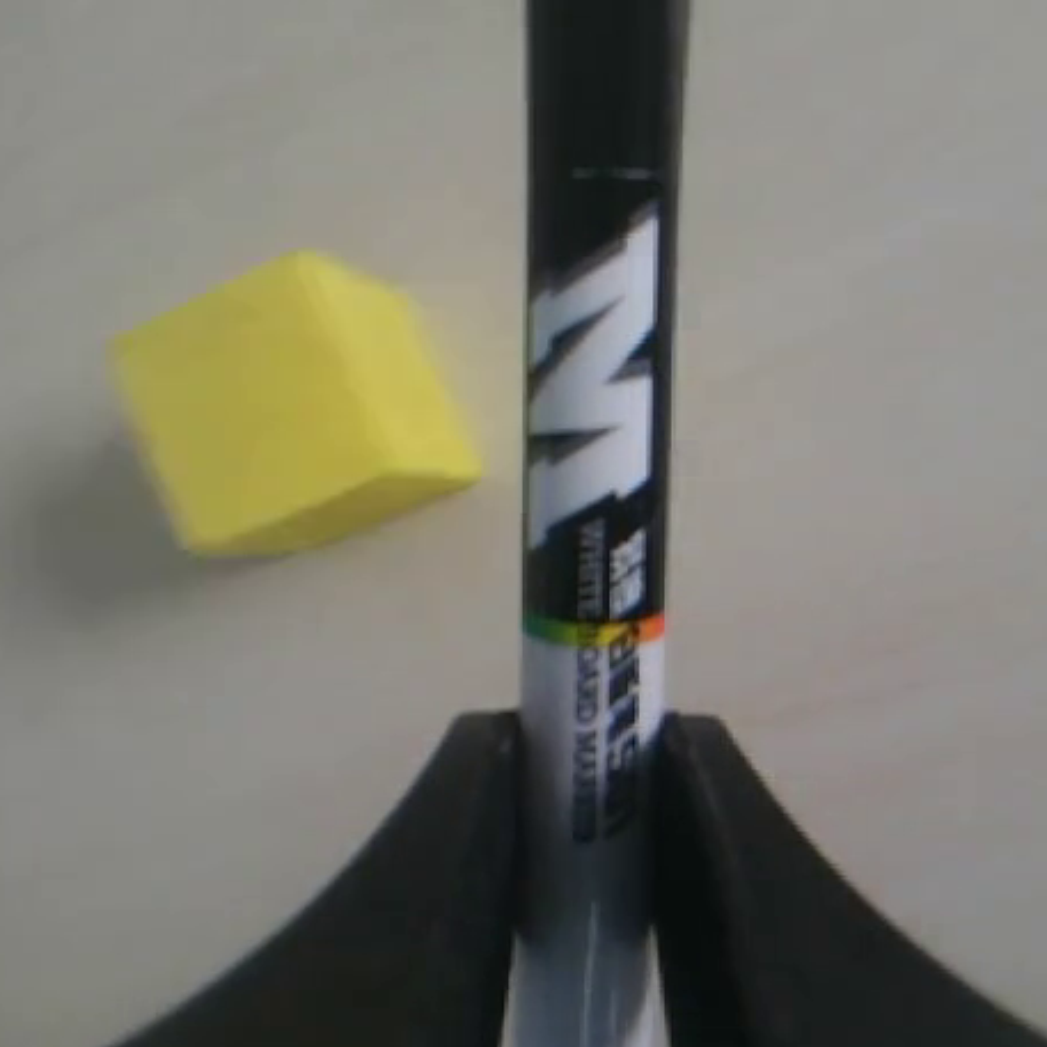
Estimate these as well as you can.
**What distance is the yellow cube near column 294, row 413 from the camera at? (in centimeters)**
27.5 cm.

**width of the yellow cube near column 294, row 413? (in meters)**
0.081 m.

